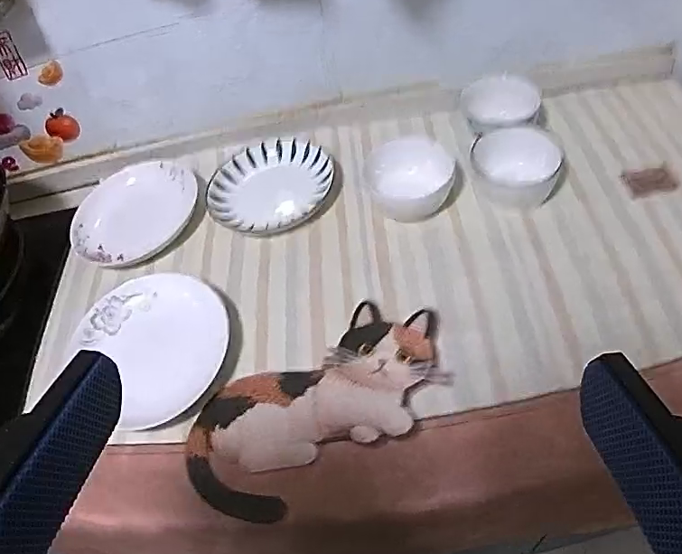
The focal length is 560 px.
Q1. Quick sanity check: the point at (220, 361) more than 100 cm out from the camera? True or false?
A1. false

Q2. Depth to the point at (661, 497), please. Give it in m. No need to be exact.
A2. Approximately 0.08 m.

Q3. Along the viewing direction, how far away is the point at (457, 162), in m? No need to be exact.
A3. Depth: 0.75 m.

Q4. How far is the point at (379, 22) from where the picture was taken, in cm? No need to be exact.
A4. Depth: 71 cm.

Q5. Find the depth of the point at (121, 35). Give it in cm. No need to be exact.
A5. It's roughly 69 cm from the lens.

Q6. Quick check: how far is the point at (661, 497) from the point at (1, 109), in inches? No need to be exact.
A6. The distance is about 38 in.

